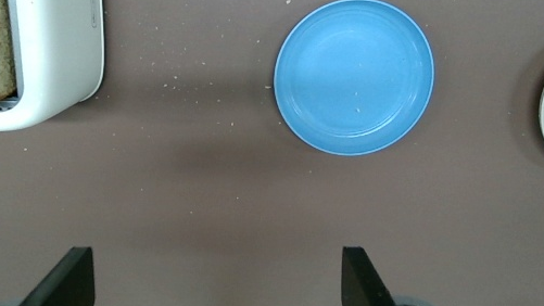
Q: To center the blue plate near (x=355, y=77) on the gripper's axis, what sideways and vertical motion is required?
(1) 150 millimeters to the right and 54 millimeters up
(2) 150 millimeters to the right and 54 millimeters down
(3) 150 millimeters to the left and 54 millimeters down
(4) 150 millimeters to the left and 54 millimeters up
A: 1
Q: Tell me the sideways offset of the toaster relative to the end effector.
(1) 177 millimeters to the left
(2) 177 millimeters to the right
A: 1
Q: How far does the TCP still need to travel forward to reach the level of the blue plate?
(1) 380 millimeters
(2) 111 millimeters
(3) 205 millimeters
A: 1
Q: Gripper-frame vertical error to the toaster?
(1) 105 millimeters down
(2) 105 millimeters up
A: 2
